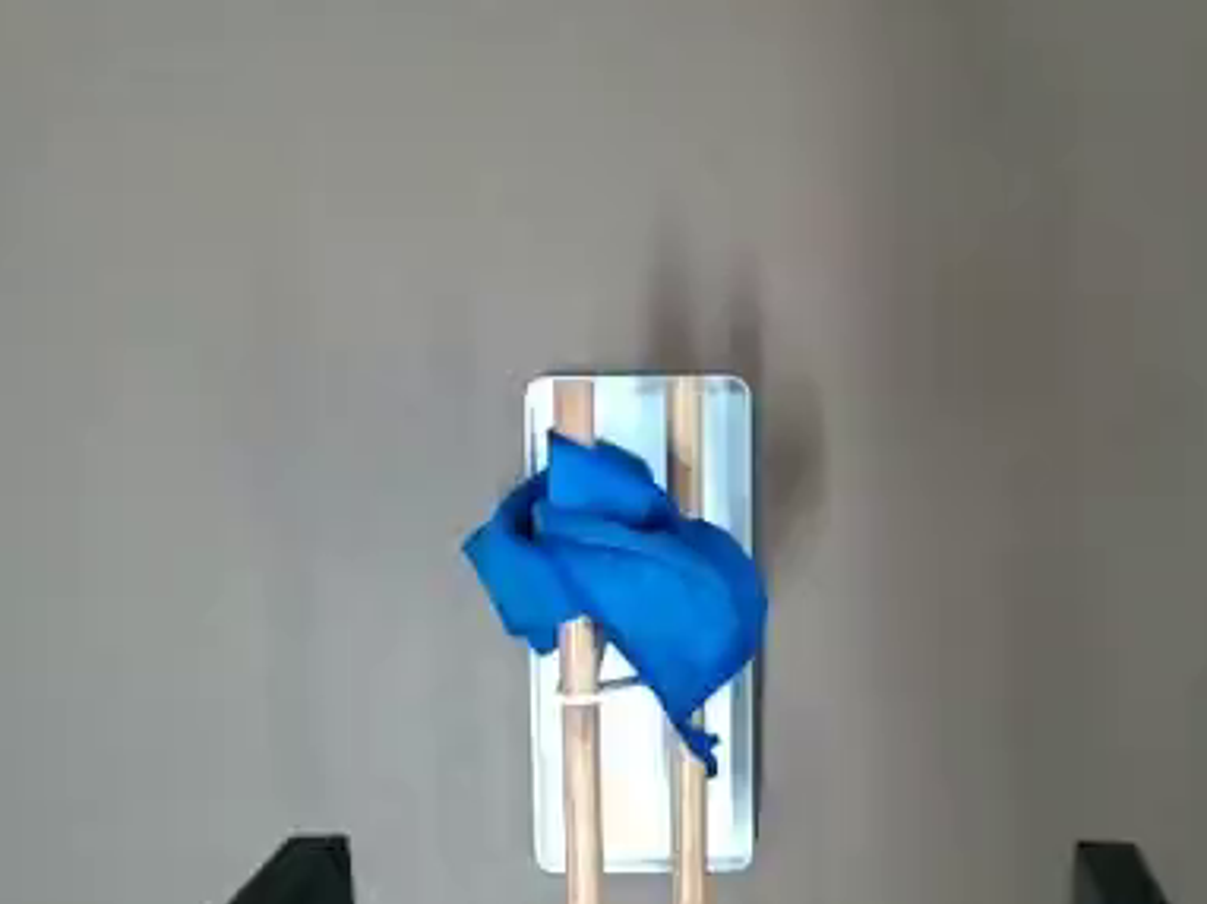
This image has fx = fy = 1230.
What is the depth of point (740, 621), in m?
0.472
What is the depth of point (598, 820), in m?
0.477
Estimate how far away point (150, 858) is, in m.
0.598
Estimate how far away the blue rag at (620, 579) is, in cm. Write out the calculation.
Actual size: about 11.0 cm
Endpoints: (506, 498), (743, 667)
Size in pixels = sqrt((743 - 506)^2 + (667 - 498)^2) = 291 px
Distance = focal length * actual size / size in pixels = 1230 * 11.0 / 291 = 46.5 cm
